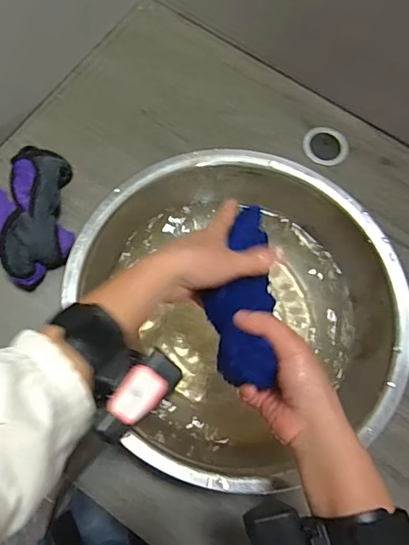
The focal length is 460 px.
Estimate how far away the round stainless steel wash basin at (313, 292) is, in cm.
50.3
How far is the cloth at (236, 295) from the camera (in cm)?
38.0
